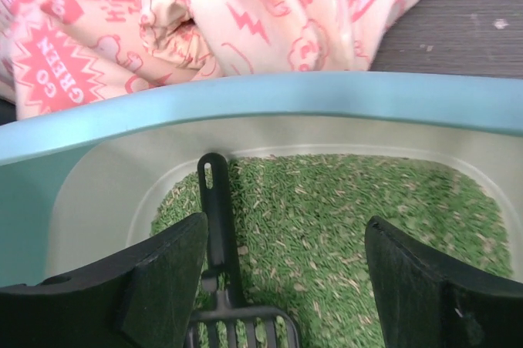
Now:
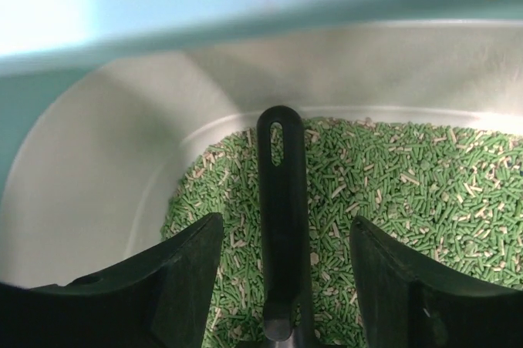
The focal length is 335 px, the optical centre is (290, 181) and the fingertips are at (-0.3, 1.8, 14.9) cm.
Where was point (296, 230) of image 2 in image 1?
[225, 228]
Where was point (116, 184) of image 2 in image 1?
[115, 210]
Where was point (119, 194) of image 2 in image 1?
[117, 217]
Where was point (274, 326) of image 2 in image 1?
[208, 285]
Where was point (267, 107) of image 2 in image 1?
[203, 154]
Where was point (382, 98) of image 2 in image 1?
[279, 142]
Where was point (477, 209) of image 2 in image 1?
[344, 205]
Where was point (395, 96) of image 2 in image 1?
[287, 140]
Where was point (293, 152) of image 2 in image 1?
[221, 180]
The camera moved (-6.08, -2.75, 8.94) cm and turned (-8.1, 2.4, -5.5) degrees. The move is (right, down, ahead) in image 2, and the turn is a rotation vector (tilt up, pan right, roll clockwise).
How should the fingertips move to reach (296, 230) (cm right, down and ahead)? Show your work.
Same point in image 1: (225, 228)
Lens distortion: small
Without the rotation = (225, 228) rotated by (8.1, -2.4, 5.5) degrees = (209, 174)
Parallax in x = 209 - 296 = -87 px
Pixels from centre = 209 - 290 = -81 px
Depth = (focal length * move right - pixels from centre * move ahead) / parallax = (335 * (-6.08) - (-81) * 8.94) / (-87) = (-2036.8 - (-724.14)) / (-87) = -1312.66 / (-87) = 15.1 cm
Right of the camera = (x - centre x) * depth / focal length = (296 - 290) * 15.1 / 335 = 0.3 cm
Down from the camera = (y - centre y) * depth / focal length = (230 - 181) * 15.1 / 335 = 2.2 cm
From the fingertips = (right, down, depth) - fingertips = (0.3, 2.2, 15.1) - (-0.3, 1.8, 14.9) = (0.6, 0.4, 0.2) cm
Between the fingers? yes
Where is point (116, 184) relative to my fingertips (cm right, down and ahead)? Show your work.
Same point in image 1: (115, 210)
Lens distortion: small
Without the rotation = (115, 210) rotated by (8.1, -2.4, 5.5) degrees = (97, 145)
Parallax in y = 145 - 184 = -39 px
Pixels from centre = 145 - 181 = -36 px
Depth = (focal length * move down - pixels from centre * move ahead) / parallax = (335 * (-2.75) - (-36) * 8.94) / (-39) = (-921.25 - (-321.84)) / (-39) = -599.41 / (-39) = 15.4 cm
Right of the camera = (x - centre x) * depth / focal length = (116 - 290) * 15.4 / 335 = -8.0 cm
Down from the camera = (y - centre y) * depth / focal length = (184 - 181) * 15.4 / 335 = 0.1 cm
From the fingertips = (right, down, depth) - fingertips = (-8.0, 0.1, 15.4) - (-0.3, 1.8, 14.9) = (-7.7, -1.7, 0.5) cm
Between the fingers? no
